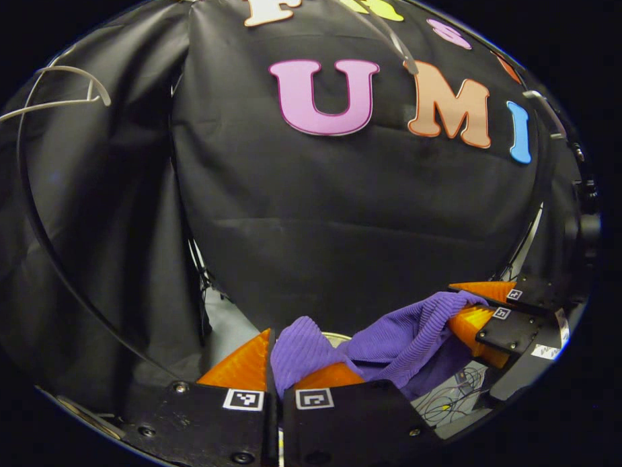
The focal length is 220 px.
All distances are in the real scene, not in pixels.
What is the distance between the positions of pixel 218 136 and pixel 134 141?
0.783ft

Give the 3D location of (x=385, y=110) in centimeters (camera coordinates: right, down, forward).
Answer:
(19.3, -33.2, 42.0)

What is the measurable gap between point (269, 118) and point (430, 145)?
41.4 cm

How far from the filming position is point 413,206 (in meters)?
0.518

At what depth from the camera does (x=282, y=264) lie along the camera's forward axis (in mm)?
587

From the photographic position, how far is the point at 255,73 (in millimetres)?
404

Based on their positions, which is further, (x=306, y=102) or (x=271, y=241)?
(x=271, y=241)

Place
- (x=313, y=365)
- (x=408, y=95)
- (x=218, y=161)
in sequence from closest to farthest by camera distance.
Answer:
(x=313, y=365) → (x=408, y=95) → (x=218, y=161)

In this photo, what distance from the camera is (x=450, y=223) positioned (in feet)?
1.731

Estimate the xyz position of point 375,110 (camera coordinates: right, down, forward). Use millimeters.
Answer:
(167, -331, 421)

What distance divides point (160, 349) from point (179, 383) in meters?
0.561

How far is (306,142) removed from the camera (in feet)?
1.580

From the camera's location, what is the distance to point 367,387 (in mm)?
65

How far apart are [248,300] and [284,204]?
0.361m

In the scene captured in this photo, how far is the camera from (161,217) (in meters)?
0.493

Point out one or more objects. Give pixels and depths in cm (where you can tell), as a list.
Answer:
- black cloth wall [347, 212]: 53.6 cm
- purple sweater [388, 336]
- pale bare hanger [66, 103]

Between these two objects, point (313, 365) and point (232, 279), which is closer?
point (313, 365)

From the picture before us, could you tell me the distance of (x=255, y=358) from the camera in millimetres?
94
